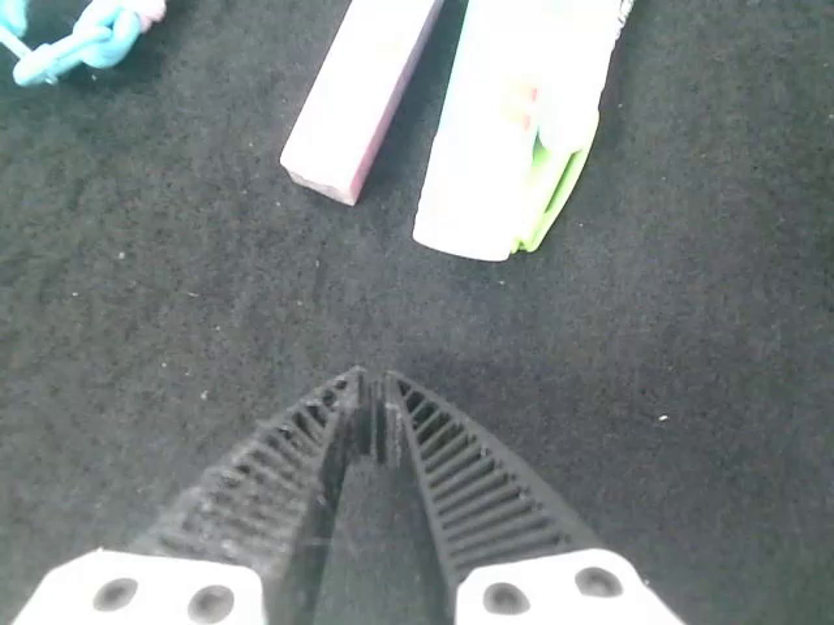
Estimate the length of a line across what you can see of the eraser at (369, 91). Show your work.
Actual size: about 2.0 cm
Edge pixels: (320, 70), (398, 104)
Size in the image = sqrt((398 - 320)^2 + (104 - 70)^2) = 85 px
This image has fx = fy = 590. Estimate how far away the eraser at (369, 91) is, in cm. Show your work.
Depth = focal length * actual size / size in the image = 590 * 2.0 / 85 = 13.9 cm
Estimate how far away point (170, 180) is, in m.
0.150
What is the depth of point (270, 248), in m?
0.148
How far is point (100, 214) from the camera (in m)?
0.150
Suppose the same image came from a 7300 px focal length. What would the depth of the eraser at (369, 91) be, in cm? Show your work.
Depth = focal length * actual size / size in the image = 7300 * 2.0 / 85 = 171.8 cm
